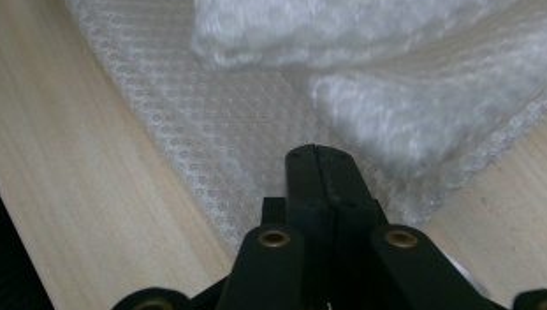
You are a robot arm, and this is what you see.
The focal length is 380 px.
distance from camera to pixel <226, 243>? 110 mm.
In three-dimensional space, how far apart are pixel <516, 2> and pixel <537, 103>? 30 mm.
Given pixel <37, 229> and pixel <449, 101>, return the one closer to the camera. Pixel <449, 101>.
So how far away from us is pixel <164, 141> in this picture? 108 mm.
What distance is there between pixel <74, 287> and pixel <226, 243>? 49 mm.
How far back from the lens is pixel <537, 103>? 110 mm.
